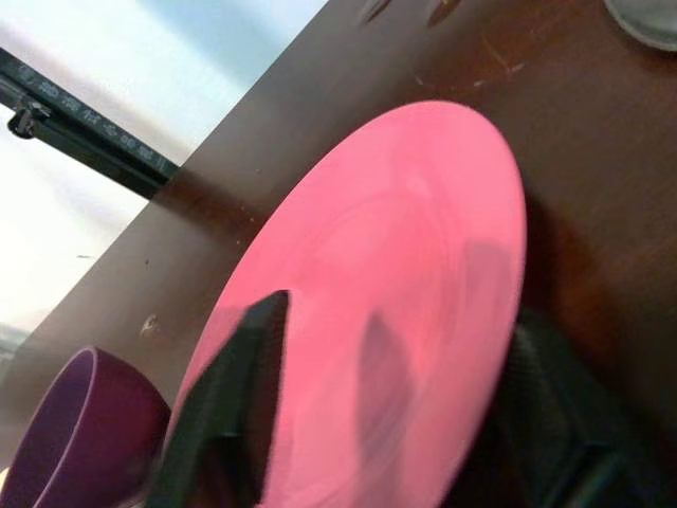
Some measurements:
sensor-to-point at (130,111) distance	674 millimeters.
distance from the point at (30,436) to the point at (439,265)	265 millimeters.
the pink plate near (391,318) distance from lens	147 millimeters.
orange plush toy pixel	Not visible.
